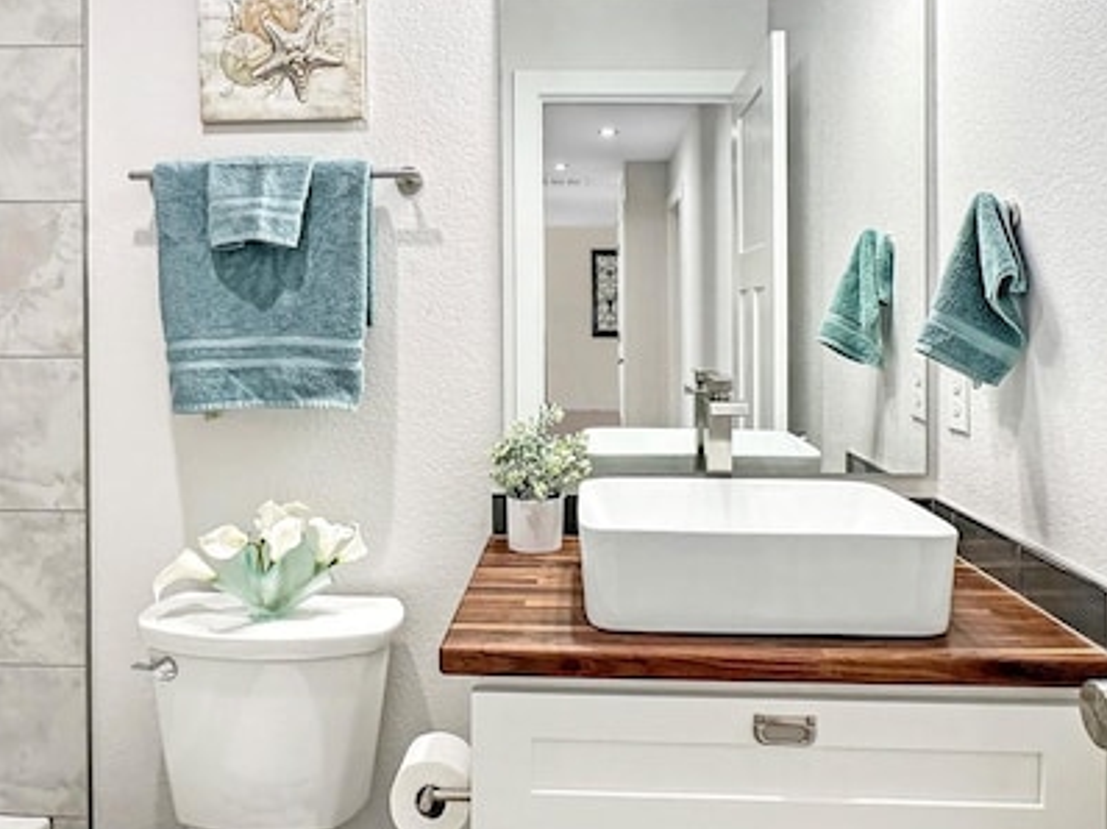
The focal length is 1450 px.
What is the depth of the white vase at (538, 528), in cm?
233.0
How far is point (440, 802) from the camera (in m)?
1.979
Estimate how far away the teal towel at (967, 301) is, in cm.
188.6
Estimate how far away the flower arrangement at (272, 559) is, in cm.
224.8
